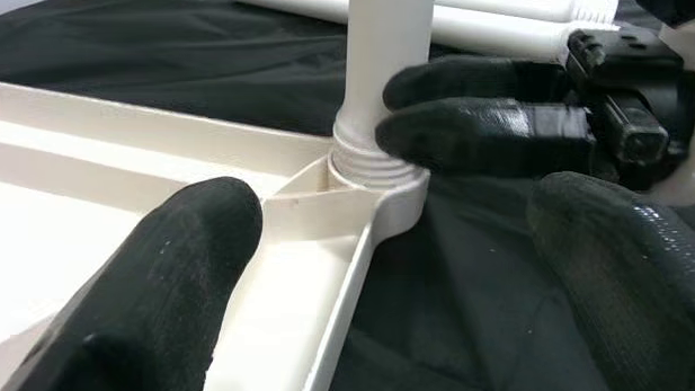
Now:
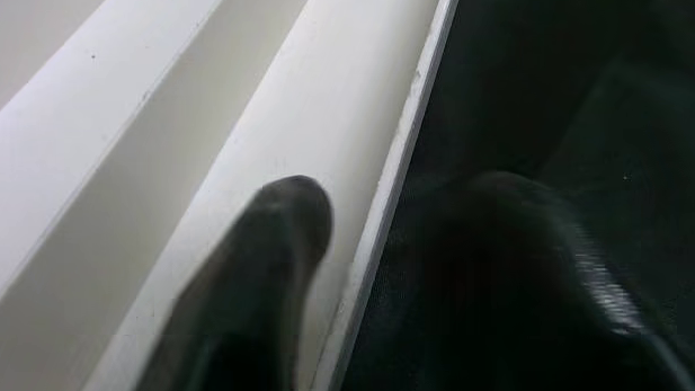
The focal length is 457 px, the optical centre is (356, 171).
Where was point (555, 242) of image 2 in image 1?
on the gripper
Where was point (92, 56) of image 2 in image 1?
out of view
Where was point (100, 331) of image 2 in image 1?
out of view
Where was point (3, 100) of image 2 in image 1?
out of view
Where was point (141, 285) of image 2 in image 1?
out of view
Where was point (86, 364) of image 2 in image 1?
out of view
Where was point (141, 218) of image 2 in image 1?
out of view
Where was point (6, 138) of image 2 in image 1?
out of view
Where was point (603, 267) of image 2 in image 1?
on the gripper
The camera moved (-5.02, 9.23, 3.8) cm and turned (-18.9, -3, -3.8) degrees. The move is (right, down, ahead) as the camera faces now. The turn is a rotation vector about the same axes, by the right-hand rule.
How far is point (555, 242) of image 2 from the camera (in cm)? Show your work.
Match in image 1: it moves with the camera, so can't triangulate
Depth ~ 6.5 cm
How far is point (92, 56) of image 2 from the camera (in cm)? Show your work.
Match in image 1: out of view, so can't triangulate
Depth ~ 19.6 cm
